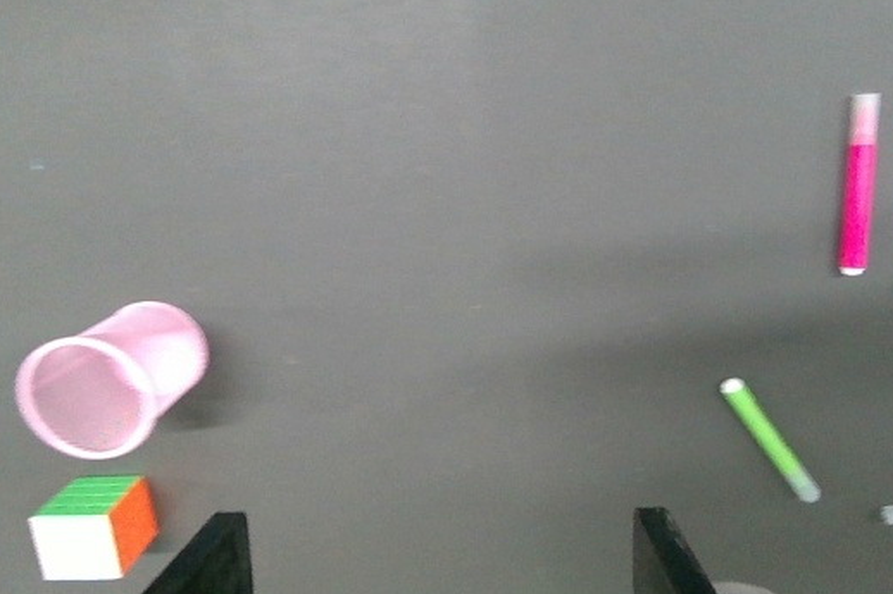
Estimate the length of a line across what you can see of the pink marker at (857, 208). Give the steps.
Real size ≈ 13.1 cm
Edge pixels: (853, 275), (866, 94)
Size in the image = √((866 - 853)² + (275 - 94)²) = 181 px
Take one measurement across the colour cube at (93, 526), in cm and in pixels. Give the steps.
Real size ≈ 8.4 cm
Edge pixels: (91, 477), (96, 578)
Size in the image = √((96 - 91)² + (578 - 477)²) = 101 px
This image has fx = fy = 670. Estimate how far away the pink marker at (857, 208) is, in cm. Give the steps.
Distance = focal length · real size / size in the image = 670 · 13.1 / 181 = 48.5 cm
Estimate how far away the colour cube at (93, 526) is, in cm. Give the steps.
Distance = focal length · real size / size in the image = 670 · 8.4 / 101 = 55.7 cm
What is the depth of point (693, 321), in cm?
52.4
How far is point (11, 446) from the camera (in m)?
0.57
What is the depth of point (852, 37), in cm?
46.1
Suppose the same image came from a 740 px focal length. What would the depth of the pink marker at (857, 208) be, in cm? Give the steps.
Distance = focal length · real size / size in the image = 740 · 13.1 / 181 = 53.6 cm
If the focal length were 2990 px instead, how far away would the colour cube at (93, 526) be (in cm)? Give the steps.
Distance = focal length · real size / size in the image = 2990 · 8.4 / 101 = 248.7 cm
